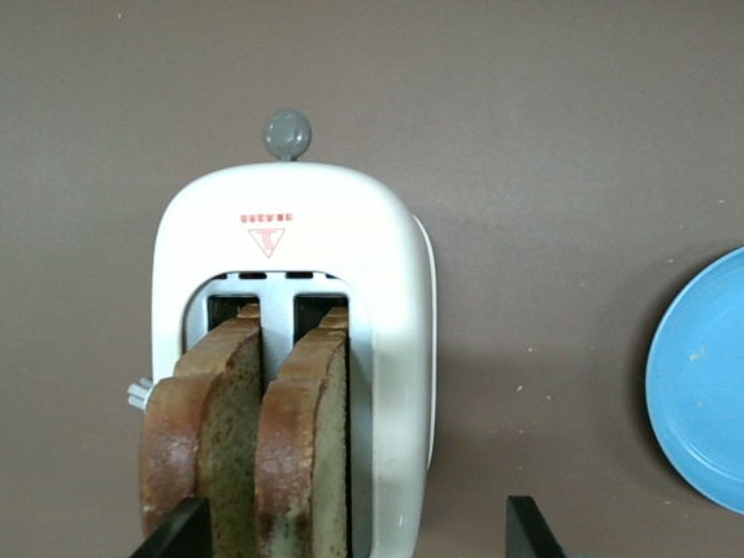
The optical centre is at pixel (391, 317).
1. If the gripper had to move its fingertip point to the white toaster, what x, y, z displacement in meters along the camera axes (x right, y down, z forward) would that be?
(-0.029, -0.096, 0.057)
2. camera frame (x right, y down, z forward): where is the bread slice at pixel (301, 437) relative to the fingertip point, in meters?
(-0.019, -0.023, -0.001)
